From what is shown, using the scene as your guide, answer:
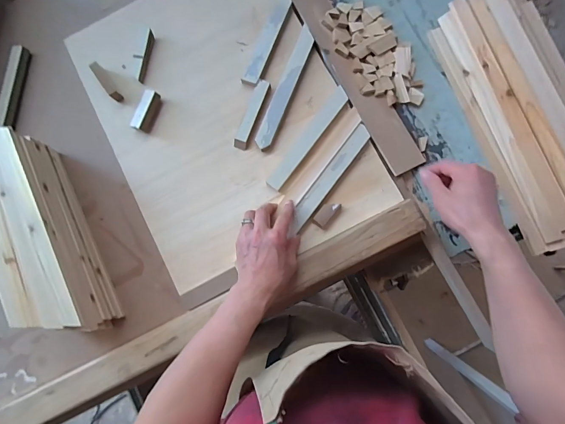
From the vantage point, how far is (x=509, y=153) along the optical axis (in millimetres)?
599

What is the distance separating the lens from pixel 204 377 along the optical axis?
406mm

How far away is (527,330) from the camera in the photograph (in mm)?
391

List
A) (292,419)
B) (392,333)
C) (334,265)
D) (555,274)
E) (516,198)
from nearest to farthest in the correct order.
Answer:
(292,419), (334,265), (516,198), (392,333), (555,274)

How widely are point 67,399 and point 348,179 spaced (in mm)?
598

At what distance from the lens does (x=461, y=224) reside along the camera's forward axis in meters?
0.44

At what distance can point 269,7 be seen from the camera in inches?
24.79

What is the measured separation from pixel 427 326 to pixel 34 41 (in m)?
1.54

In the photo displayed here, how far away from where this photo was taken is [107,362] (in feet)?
1.82

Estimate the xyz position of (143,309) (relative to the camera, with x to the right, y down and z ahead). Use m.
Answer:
(-0.254, 0.177, 0.609)

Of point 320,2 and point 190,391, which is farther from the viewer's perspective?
point 320,2

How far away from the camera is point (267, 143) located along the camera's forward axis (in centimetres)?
59.7

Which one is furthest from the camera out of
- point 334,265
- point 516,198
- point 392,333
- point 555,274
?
point 555,274

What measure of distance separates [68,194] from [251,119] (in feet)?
1.20

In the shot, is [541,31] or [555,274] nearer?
[541,31]

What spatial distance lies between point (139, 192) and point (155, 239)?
0.10 metres

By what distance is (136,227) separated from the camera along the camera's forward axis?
61.8 cm

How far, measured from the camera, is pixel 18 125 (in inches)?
25.14

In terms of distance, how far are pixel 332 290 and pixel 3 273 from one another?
1116 mm

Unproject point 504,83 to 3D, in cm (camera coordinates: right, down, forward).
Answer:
(39.2, -22.8, 59.3)

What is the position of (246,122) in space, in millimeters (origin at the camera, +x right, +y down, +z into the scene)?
(-65, -163, 605)

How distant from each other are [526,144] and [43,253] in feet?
2.69
